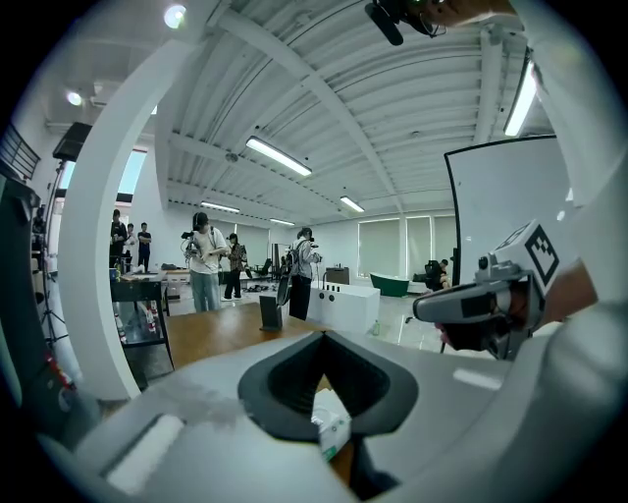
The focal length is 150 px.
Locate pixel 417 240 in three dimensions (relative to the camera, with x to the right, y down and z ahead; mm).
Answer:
(2985, -432, 3916)

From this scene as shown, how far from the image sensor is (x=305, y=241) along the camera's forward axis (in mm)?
2144

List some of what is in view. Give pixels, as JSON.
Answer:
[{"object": "pack", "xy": [332, 430]}]

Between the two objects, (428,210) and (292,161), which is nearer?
(292,161)

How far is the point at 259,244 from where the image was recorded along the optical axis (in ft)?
17.24

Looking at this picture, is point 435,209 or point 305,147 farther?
point 435,209

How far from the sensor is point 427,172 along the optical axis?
7.615 feet

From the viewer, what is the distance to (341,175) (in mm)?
2858

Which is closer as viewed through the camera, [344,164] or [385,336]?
[385,336]

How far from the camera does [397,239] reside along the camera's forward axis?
421.5cm

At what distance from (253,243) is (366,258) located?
13.060 ft

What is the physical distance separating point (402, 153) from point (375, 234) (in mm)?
2812

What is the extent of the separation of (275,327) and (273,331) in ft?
0.08

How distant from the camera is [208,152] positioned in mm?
1805

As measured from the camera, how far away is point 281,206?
15.591 feet

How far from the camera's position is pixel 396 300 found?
12.054 feet

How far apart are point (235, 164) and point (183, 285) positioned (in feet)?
14.87

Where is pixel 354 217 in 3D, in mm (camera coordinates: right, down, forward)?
(1274, -1264, 4877)
